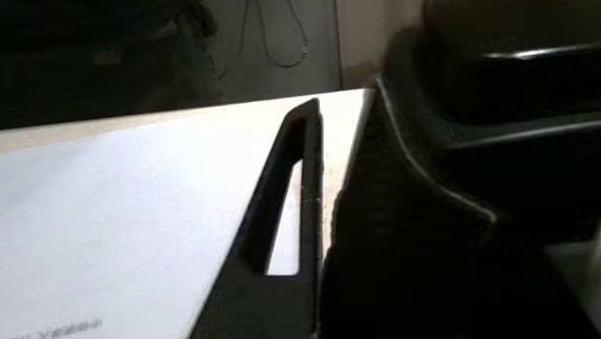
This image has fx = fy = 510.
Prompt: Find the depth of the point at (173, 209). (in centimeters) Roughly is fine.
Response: ~32 centimeters

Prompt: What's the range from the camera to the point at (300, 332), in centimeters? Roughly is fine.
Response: ~8 centimeters

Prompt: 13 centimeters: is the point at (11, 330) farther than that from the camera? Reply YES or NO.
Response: YES

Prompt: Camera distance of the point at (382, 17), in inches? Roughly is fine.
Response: ~63 inches

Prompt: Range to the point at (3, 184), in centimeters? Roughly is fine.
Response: ~35 centimeters

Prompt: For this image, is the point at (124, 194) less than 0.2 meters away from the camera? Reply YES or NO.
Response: NO

